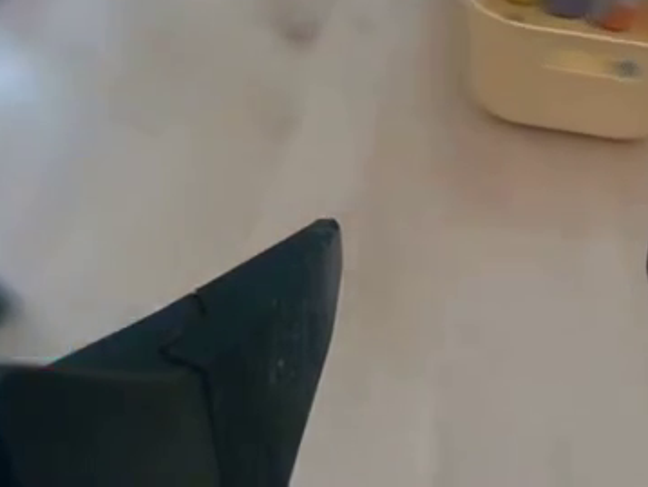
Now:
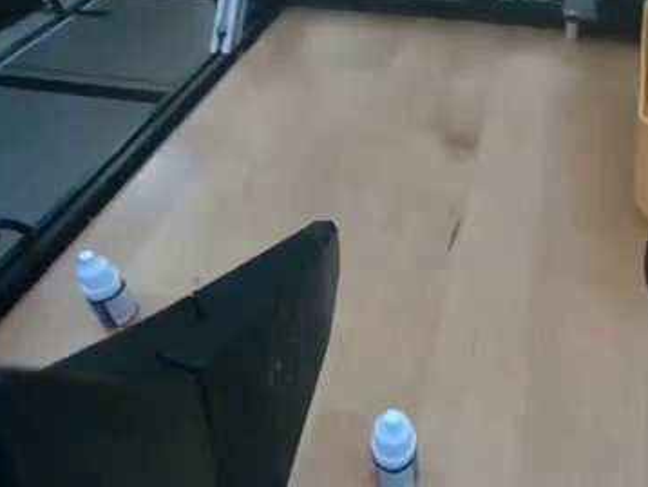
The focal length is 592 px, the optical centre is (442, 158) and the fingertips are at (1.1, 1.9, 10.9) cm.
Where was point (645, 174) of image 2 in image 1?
[479, 60]
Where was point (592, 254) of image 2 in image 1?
[430, 145]
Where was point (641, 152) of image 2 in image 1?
[476, 37]
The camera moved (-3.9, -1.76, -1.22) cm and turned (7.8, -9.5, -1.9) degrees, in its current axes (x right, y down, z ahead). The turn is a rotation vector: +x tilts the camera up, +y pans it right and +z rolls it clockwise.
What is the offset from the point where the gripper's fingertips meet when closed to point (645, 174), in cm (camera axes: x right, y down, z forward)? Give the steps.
In image 1: (479, 60)
Lens distortion: small
Corrected for the turn = (479, 60) rotated by (-7.8, 9.5, 1.9) degrees = (580, 143)
Shift in x = 580 - 645 = -65 px
Pixels from centre = 580 - 442 = 138 px
Depth = (focal length · move right - pixels from centre · move ahead) / shift = (592 · (-3.9) - 138 · (-1.22)) / (-65) = (-2308.8 - (-168.36)) / (-65) = -2140.44 / (-65) = 32.9 cm
Right of the camera = (x - centre x) · depth / focal length = (645 - 442) · 32.9 / 592 = 11.3 cm
Down from the camera = (y - centre y) · depth / focal length = (174 - 158) · 32.9 / 592 = 0.9 cm
Offset = (right, down, depth) - fingertips = (11.3, 0.9, 32.9) - (1.1, 1.9, 10.9) = (10.2, -1.0, 22.0) cm
If I closed now, would that point be between the fingertips? no
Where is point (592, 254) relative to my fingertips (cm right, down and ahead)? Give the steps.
In image 1: (430, 145)
Lens distortion: small
Corrected for the turn = (430, 145) rotated by (-7.8, 9.5, 1.9) degrees = (528, 228)
Shift in x = 528 - 592 = -64 px
Pixels from centre = 528 - 442 = 86 px
Depth = (focal length · move right - pixels from centre · move ahead) / shift = (592 · (-3.9) - 86 · (-1.22)) / (-64) = (-2308.8 - (-104.92)) / (-64) = -2203.88 / (-64) = 34.4 cm
Right of the camera = (x - centre x) · depth / focal length = (592 - 442) · 34.4 / 592 = 8.7 cm
Down from the camera = (y - centre y) · depth / focal length = (254 - 158) · 34.4 / 592 = 5.6 cm
Offset = (right, down, depth) - fingertips = (8.7, 5.6, 34.4) - (1.1, 1.9, 10.9) = (7.6, 3.7, 23.5) cm
If I closed now, would that point be between the fingertips? no
